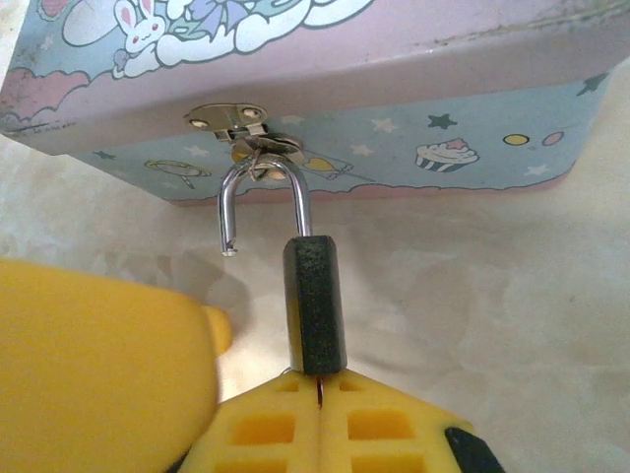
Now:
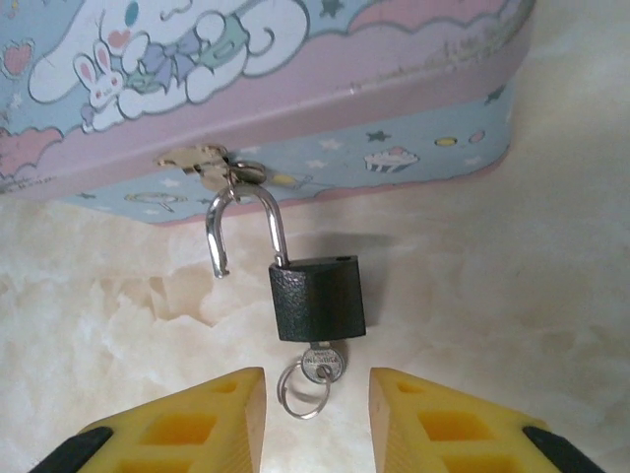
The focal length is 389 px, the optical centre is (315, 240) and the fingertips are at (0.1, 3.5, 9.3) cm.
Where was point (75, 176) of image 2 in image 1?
[96, 125]
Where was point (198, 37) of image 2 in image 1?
out of view
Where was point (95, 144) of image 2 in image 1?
[124, 91]
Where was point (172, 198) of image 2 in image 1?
[195, 171]
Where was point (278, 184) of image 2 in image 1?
[312, 170]
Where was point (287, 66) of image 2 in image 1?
[358, 17]
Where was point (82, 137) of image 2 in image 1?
[110, 83]
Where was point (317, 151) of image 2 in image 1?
[367, 132]
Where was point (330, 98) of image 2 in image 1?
[406, 55]
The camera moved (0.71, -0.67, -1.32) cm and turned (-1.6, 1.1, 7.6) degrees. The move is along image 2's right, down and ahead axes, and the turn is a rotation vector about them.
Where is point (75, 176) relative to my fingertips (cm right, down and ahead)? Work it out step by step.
In image 1: (96, 125)
Lens distortion: small
Without the rotation = (96, 125) rotated by (1.6, -1.1, -7.6) degrees = (70, 143)
Shift in y = 143 - 176 = -33 px
Pixels from centre = 143 - 240 = -97 px
Depth = (focal length × move down - pixels from centre × move ahead) / shift = (389 × (-0.67) - (-97) × (-1.32)) / (-33) = (-260.63 - 128.04) / (-33) = -388.67 / (-33) = 11.8 cm
Right of the camera = (x - centre x) × depth / focal length = (75 - 315) × 11.8 / 389 = -7.3 cm
Down from the camera = (y - centre y) × depth / focal length = (176 - 240) × 11.8 / 389 = -1.9 cm
Offset = (right, down, depth) - fingertips = (-7.3, -1.9, 11.8) - (0.1, 3.5, 9.3) = (-7.4, -5.4, 2.5) cm
Would the fingertips close on that exact spot? no
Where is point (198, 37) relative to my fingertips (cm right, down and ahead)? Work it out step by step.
In image 1: out of view, so can't triangulate
Estimated depth ≈ 9.8 cm
Right of the camera = (x - centre x) × depth / focal length = (198 - 315) × 9.8 / 389 = -2.9 cm
Down from the camera = (y - centre y) × depth / focal length = (37 - 240) × 9.8 / 389 = -5.1 cm
Offset = (right, down, depth) - fingertips = (-2.9, -5.1, 9.8) - (0.1, 3.5, 9.3) = (-3.0, -8.6, 0.5) cm
Would the fingertips close on that exact spot? no
